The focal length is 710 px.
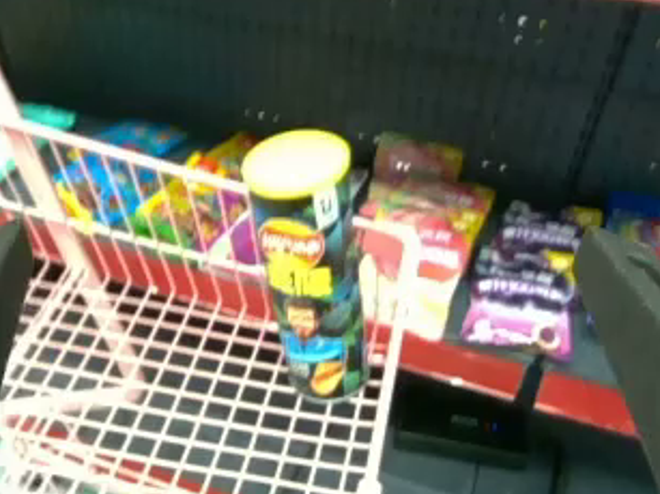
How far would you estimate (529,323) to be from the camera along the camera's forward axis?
748mm

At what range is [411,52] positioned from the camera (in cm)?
87.8

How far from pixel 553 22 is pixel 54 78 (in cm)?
71.5

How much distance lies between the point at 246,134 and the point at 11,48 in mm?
399

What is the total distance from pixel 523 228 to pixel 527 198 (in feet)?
0.305

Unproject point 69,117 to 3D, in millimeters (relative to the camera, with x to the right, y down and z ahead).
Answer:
(-381, -189, 1000)

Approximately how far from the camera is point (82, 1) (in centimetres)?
96.4

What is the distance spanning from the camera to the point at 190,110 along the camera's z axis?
3.363 ft

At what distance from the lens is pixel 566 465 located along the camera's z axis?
108.5 cm

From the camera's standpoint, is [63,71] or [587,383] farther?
[63,71]

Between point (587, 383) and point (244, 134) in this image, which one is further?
point (244, 134)

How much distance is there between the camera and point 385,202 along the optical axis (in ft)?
2.832

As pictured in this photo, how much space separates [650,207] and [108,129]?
726mm

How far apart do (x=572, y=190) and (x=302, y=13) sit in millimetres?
407

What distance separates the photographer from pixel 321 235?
1.479 feet

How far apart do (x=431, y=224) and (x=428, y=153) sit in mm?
158

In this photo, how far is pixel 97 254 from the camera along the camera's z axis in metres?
0.820

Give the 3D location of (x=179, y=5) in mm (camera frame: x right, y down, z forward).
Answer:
(-201, -319, 927)

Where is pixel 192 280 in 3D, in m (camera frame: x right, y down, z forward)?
(-0.153, 0.039, 0.763)

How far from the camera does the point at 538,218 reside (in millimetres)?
889
